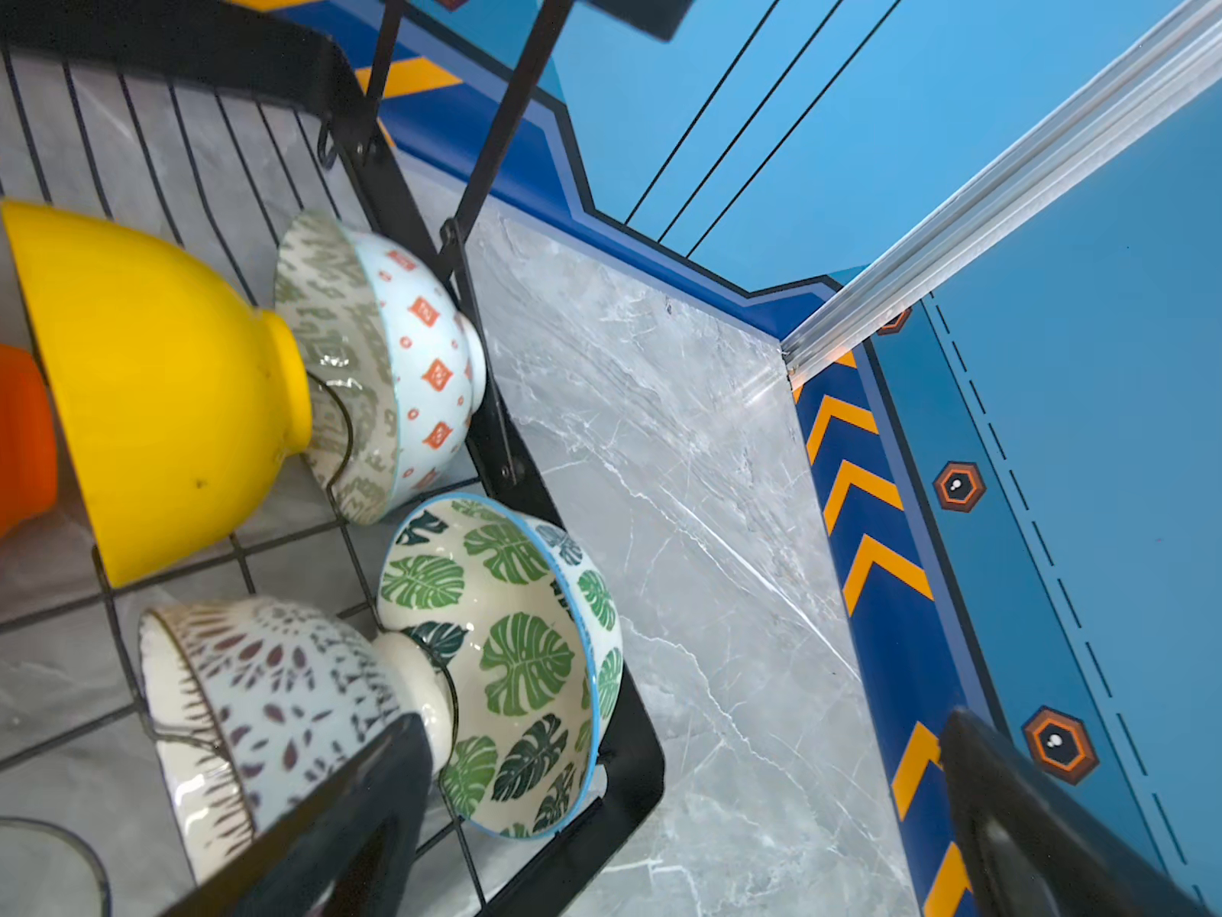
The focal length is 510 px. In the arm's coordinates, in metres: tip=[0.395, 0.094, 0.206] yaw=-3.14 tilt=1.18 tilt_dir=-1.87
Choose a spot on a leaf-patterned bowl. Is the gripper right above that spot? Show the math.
Leaf-patterned bowl: pixel (491, 590)
Where the gripper would land: (430, 795)
Gap right in the image ≈ -0.003 m
Gap up in the image ≈ 0.076 m
Image right, in the arm's axes = (cos(yaw), sin(yaw)) = (cos(-3.14), sin(-3.14)) = (-1.000, -0.002)
Image up, in the arm's axes = (-sin(yaw), cos(yaw)) = (0.002, -1.000)
Move = gap right * image right + gap up * image up = -0.003 * (-1.000, -0.002) + 0.076 * (0.002, -1.000) = (0.003, -0.076) m
Target = tip + move = (0.395, 0.094) + (0.003, -0.076) = (0.398, 0.018) m
Distance to move = sqrt(0.003^2 + (-0.076)^2) = 0.076 m
Lined up (within 0.02 m)? 0.076 >= 0.02, so no
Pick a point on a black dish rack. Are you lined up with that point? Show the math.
Black dish rack: pixel (221, 49)
Where the gripper would land: (430, 795)
Gap right in the image ≈ -0.204 m
Gap up in the image ≈ 0.298 m
Image right, in the arm's axes = (cos(yaw), sin(yaw)) = (cos(-3.14), sin(-3.14)) = (-1.000, -0.002)
Image up, in the arm's axes = (-sin(yaw), cos(yaw)) = (0.002, -1.000)
Move = gap right * image right + gap up * image up = -0.204 * (-1.000, -0.002) + 0.298 * (0.002, -1.000) = (0.205, -0.298) m
Target = tip + move = (0.395, 0.094) + (0.205, -0.298) = (0.600, -0.204) m
Distance to move = sqrt(0.205^2 + (-0.298)^2) = 0.362 m
Lined up (within 0.02 m)? 0.362 >= 0.02, so no
